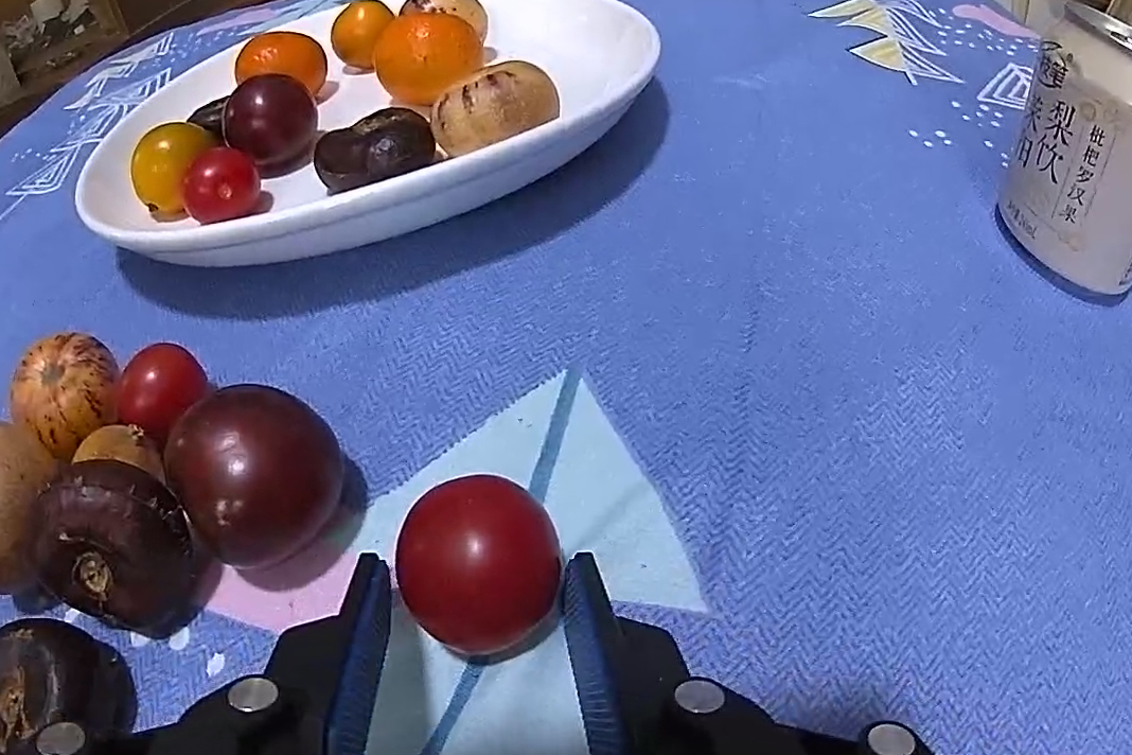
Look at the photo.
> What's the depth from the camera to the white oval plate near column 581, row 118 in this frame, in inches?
About 7.0 in.
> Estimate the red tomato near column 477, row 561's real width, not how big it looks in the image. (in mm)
About 30 mm.
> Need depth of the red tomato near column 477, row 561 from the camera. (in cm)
About 10.9 cm.
